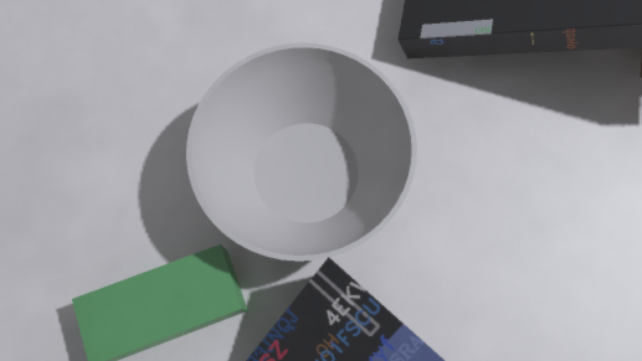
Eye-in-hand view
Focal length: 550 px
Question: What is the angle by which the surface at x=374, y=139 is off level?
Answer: around 56°

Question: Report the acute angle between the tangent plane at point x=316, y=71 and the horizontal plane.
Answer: around 62°

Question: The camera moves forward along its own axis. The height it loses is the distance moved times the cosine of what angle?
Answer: around 17°

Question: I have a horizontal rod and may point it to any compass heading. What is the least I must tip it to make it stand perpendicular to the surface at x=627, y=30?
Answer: around 2°

